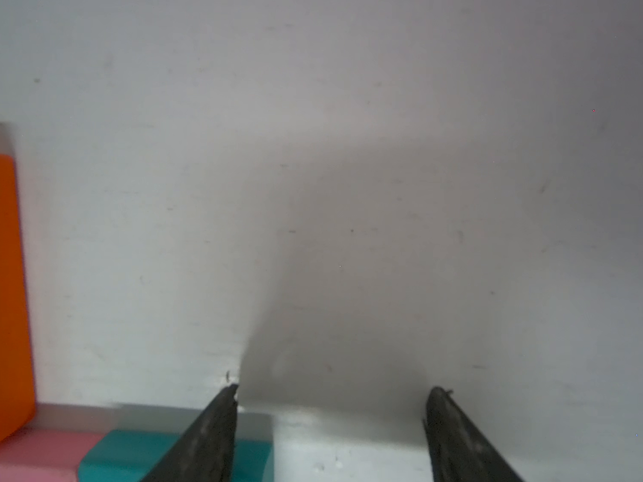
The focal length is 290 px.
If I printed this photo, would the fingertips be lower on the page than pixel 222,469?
no
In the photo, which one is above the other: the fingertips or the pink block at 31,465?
the fingertips
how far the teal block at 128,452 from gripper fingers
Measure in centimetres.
7.0
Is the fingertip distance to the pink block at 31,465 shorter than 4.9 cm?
no
